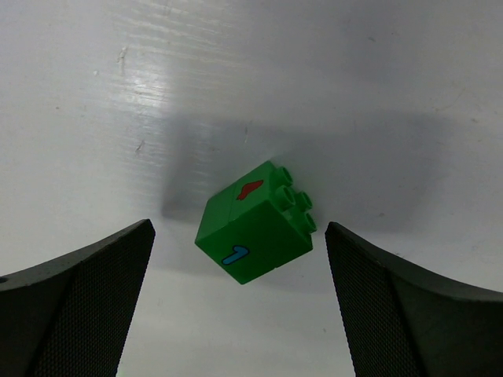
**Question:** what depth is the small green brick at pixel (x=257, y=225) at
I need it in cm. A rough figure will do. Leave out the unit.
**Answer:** 12

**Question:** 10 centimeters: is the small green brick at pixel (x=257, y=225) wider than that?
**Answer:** no

